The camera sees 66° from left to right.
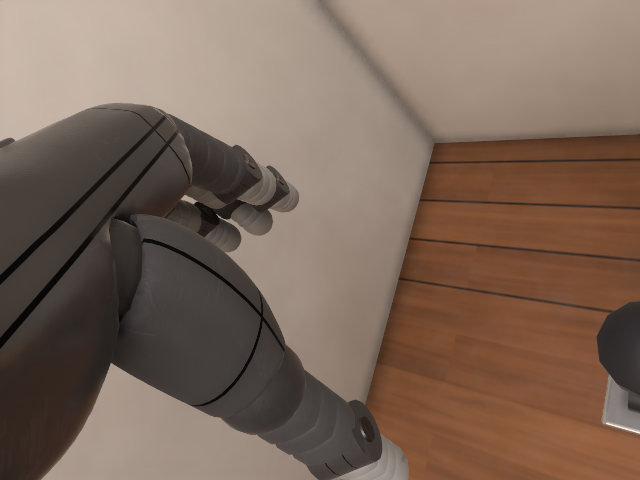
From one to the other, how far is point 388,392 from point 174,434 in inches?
18.07

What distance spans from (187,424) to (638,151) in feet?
2.786

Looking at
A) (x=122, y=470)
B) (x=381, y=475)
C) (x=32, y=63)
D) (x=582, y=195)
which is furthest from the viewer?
(x=582, y=195)

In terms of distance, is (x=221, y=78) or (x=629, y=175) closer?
(x=221, y=78)

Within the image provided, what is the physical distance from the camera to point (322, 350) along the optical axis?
0.856 metres

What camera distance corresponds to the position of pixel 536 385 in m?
0.812

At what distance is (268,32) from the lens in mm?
698

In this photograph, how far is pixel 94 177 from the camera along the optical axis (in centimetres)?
7.6

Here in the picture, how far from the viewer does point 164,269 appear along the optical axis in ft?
0.245

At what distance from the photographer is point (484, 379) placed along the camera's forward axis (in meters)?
0.863

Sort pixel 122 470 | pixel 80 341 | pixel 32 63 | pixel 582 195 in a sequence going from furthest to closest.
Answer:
pixel 582 195, pixel 122 470, pixel 32 63, pixel 80 341

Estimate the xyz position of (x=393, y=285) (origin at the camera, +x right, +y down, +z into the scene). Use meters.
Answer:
(0.153, 0.095, 1.022)

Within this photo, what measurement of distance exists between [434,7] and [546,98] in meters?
0.270

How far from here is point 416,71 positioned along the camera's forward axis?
874 mm

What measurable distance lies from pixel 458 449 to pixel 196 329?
88.2 centimetres

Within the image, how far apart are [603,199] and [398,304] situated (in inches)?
16.52

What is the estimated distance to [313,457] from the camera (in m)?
0.105

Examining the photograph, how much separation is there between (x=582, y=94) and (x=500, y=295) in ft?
1.200

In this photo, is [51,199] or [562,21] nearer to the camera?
[51,199]

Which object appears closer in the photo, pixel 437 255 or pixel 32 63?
pixel 32 63

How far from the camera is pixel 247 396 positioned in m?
0.087

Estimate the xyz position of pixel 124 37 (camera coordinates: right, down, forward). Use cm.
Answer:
(-21.4, -22.1, 53.8)

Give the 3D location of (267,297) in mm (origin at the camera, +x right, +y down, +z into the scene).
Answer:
(-79, 87, 741)
